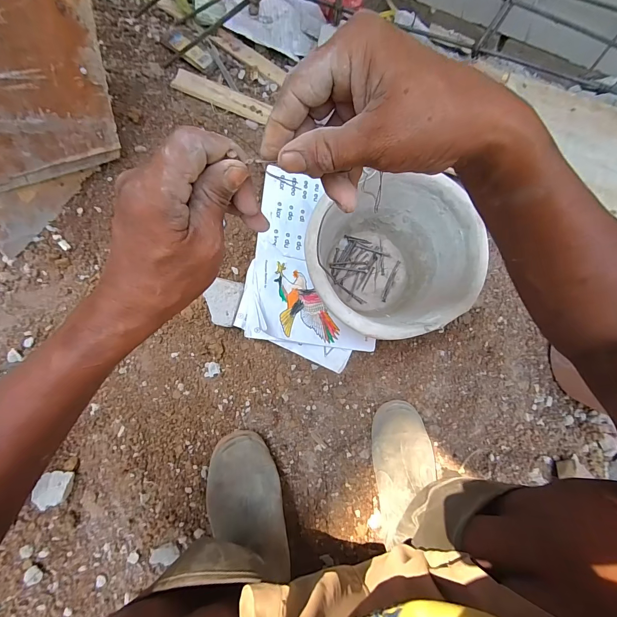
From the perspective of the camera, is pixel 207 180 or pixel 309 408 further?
pixel 309 408

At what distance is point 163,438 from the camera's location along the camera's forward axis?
51.3 cm

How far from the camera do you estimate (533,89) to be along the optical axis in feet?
1.88

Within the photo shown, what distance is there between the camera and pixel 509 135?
0.17m

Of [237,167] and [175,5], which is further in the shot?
[175,5]

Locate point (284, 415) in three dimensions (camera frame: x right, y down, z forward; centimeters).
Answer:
(-4.1, 18.6, 54.4)

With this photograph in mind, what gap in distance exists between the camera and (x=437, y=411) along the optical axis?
1.891ft

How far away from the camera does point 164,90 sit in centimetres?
56.7

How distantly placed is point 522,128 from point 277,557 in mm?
563

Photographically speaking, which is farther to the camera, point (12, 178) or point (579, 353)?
point (12, 178)

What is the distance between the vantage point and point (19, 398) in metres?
0.20

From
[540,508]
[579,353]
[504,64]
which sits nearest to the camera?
[540,508]

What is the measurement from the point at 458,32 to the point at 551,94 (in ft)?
0.76

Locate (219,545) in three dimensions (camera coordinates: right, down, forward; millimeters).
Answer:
(-91, 245, 325)

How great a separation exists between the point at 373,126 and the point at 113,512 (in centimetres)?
62.3

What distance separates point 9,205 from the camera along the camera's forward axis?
0.46 metres

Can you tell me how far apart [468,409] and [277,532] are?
1.289 ft

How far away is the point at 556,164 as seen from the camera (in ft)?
0.59

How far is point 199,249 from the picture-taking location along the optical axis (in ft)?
0.65

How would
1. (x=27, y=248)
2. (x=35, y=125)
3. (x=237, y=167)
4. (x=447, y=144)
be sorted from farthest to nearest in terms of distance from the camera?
(x=27, y=248) → (x=35, y=125) → (x=237, y=167) → (x=447, y=144)

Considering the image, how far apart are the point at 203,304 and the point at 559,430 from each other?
712 mm

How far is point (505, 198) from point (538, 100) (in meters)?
0.57

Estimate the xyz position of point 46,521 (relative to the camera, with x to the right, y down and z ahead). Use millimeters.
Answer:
(-396, 324, 487)
